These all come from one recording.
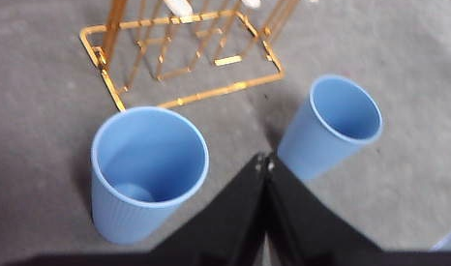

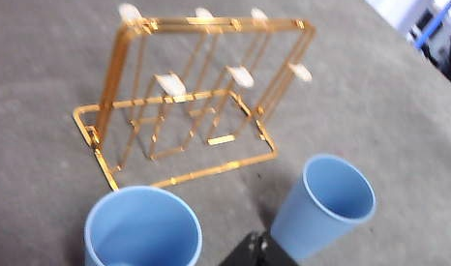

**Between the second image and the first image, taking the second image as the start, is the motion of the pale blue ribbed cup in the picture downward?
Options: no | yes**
no

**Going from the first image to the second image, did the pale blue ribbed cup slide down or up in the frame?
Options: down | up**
down

